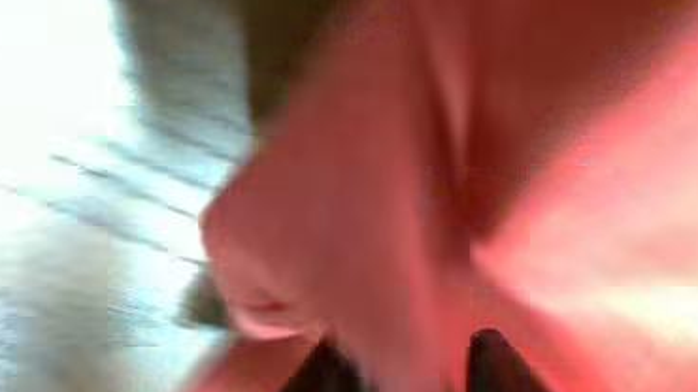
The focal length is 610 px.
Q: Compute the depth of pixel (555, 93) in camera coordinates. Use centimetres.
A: It's about 11.6 cm away.
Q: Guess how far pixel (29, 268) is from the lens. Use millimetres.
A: It's about 129 mm away.
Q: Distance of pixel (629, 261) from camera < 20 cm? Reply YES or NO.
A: YES.
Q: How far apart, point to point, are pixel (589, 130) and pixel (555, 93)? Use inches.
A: Looks like 0.5 in.
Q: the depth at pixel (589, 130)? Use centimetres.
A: 12.1 cm.
